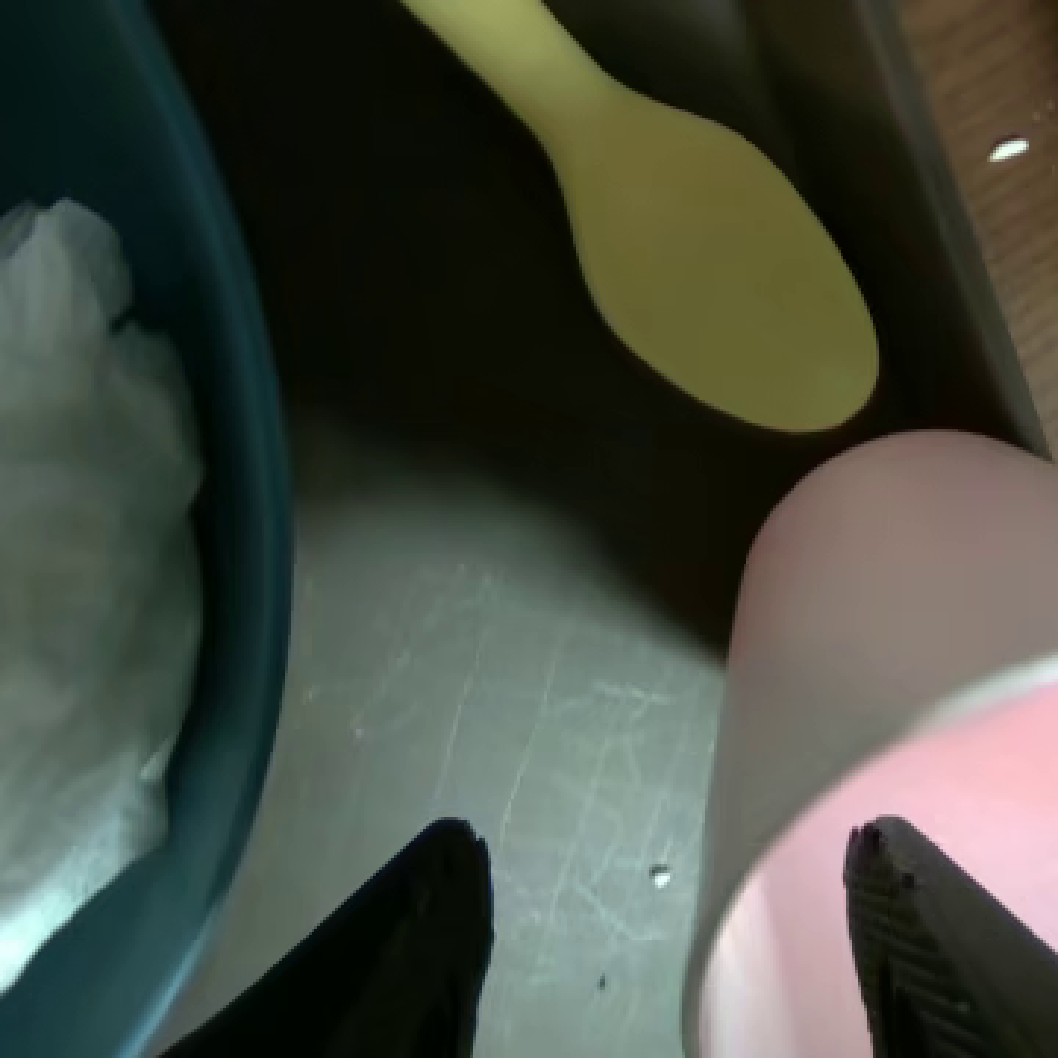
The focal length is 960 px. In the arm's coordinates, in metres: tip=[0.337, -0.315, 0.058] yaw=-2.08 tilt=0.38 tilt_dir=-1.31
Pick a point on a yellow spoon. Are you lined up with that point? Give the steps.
Yellow spoon: at (697, 239)
Where the gripper would land: (549, 669)
Offset right in the picture ~ 0.020 m
Offset up in the picture ~ 0.065 m
Picture right, in the arm's axes = (cos(yaw), sin(yaw)) = (cos(-2.08), sin(-2.08)) = (-0.487, -0.873)
Picture up, in the arm's axes = (-sin(yaw), cos(yaw)) = (0.873, -0.487)
Move = offset right * picture right + offset up * picture up = 0.020 * (-0.487, -0.873) + 0.065 * (0.873, -0.487) = (0.047, -0.049) m
New position = tip + move = (0.337, -0.315) + (0.047, -0.049) = (0.384, -0.364) m
Distance to move = sqrt(0.047**2 + (-0.049)**2) = 0.068 m
Lined up (within 0.02 m)? 0.068 >= 0.02, so no
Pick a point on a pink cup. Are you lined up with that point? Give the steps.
Pink cup: at (1038, 768)
Where the gripper would land: (549, 669)
Offset right in the picture ~ 0.064 m
Offset up in the picture ~ -0.008 m
Picture right, in the arm's axes = (cos(yaw), sin(yaw)) = (cos(-2.08), sin(-2.08)) = (-0.487, -0.873)
Picture up, in the arm's axes = (-sin(yaw), cos(yaw)) = (0.873, -0.487)
Move = offset right * picture right + offset up * picture up = 0.064 * (-0.487, -0.873) + (-0.008) * (0.873, -0.487) = (-0.038, -0.052) m
New position = tip + move = (0.337, -0.315) + (-0.038, -0.052) = (0.299, -0.367) m
Distance to move = sqrt((-0.038)**2 + (-0.052)**2) = 0.064 m
Lined up (within 0.02 m)? 0.064 >= 0.02, so no
